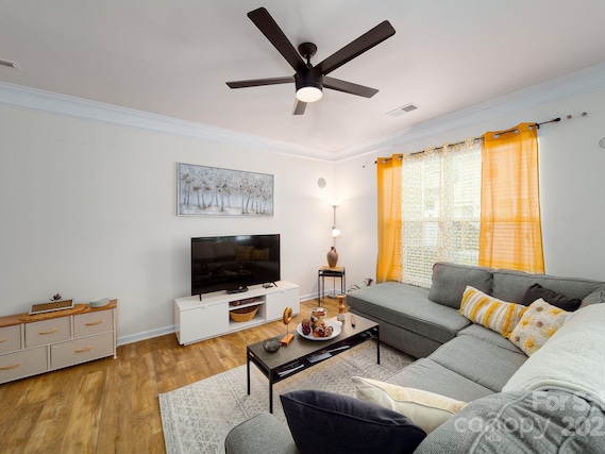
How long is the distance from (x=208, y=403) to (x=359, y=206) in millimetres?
3323

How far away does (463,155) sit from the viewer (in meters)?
2.99

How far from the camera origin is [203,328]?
2.85 m

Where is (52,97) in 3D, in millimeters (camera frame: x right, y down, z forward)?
(-2440, -1265, 2453)

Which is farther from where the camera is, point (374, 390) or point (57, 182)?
point (57, 182)

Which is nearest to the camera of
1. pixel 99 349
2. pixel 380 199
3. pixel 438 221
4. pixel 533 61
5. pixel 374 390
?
pixel 374 390

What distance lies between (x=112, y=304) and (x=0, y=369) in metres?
0.83

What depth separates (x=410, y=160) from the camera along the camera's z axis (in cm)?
344

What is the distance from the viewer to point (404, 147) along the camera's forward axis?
11.7ft

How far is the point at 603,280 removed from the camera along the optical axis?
217 centimetres

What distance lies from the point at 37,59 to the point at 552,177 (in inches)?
179

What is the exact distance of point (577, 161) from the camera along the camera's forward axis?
2286 mm

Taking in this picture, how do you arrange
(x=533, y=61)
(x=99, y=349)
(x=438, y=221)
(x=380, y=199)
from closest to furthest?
(x=533, y=61) < (x=99, y=349) < (x=438, y=221) < (x=380, y=199)

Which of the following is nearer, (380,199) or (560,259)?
(560,259)

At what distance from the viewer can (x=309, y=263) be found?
4371mm

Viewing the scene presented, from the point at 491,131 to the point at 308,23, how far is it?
2.36 m

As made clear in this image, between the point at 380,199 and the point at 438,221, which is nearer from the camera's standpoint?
the point at 438,221

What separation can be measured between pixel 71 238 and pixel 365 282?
12.4 feet

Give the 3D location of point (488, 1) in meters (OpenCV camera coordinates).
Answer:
(1.09, -1.32, 1.48)

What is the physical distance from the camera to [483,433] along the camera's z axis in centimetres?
56

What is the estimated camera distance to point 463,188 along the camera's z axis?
2999 mm

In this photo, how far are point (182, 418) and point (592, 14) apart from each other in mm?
3773

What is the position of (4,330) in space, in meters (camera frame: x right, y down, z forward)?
(-2.48, 0.86, 2.09)
